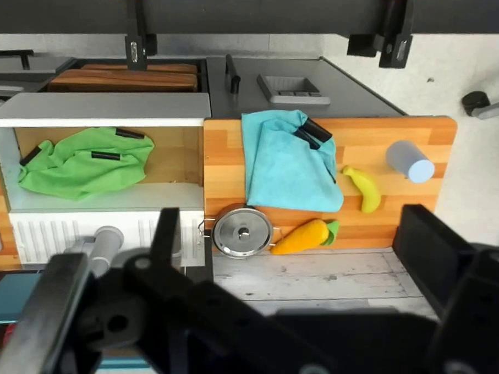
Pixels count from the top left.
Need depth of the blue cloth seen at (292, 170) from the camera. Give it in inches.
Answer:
I'd estimate 24.7 inches.
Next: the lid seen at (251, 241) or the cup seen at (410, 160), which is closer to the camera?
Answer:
The cup sits closer.
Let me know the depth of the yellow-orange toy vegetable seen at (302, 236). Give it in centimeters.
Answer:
Roughly 69.3 centimeters.
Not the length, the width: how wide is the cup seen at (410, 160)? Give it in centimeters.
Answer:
My estimate is 4.1 centimeters.
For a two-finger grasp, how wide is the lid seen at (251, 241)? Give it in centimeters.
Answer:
Approximately 10.4 centimeters.
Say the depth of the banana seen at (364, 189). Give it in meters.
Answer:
Its depth is about 0.628 meters.
